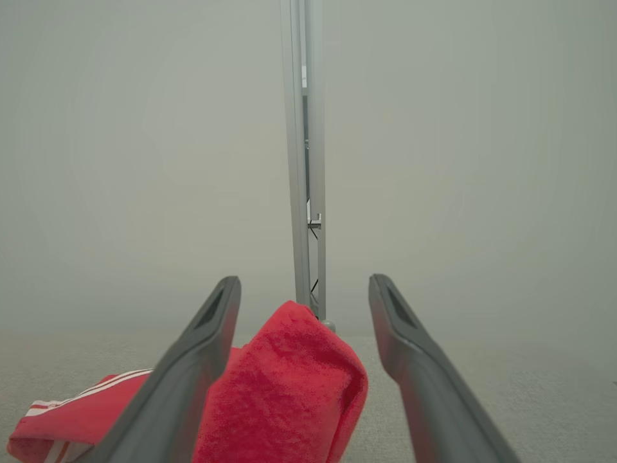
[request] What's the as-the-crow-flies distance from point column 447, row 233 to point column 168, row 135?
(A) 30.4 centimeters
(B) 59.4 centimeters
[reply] (B)
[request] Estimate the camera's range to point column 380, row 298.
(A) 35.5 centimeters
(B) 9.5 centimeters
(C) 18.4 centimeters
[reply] (B)
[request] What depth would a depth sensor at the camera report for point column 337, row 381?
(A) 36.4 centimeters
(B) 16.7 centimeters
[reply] (B)
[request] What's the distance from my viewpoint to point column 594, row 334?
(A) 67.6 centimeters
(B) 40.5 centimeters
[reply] (A)
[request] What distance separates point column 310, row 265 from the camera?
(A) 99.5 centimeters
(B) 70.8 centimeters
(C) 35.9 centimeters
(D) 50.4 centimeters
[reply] (B)
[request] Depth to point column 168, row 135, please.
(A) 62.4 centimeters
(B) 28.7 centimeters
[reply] (A)
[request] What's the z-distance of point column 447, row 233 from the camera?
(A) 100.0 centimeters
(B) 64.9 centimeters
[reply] (B)
